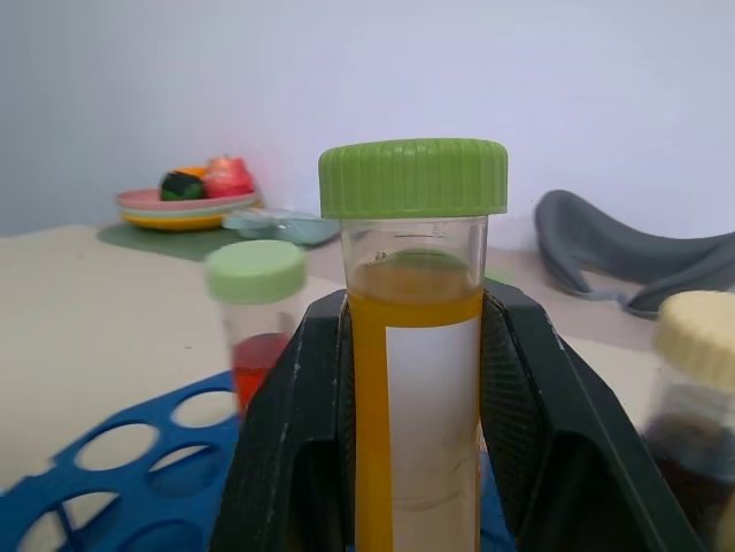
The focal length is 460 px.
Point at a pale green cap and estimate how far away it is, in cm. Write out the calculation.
Pixel: (264, 270)
Endpoints: (206, 272), (306, 272)
Size in the image = 306 - 206 = 100 px
Real size ≈ 3.3 cm
Depth = focal length · real size / size in the image = 460 · 3.3 / 100 = 15.2 cm
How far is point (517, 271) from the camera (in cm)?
47.0
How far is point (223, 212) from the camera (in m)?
0.62
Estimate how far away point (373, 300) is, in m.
0.08
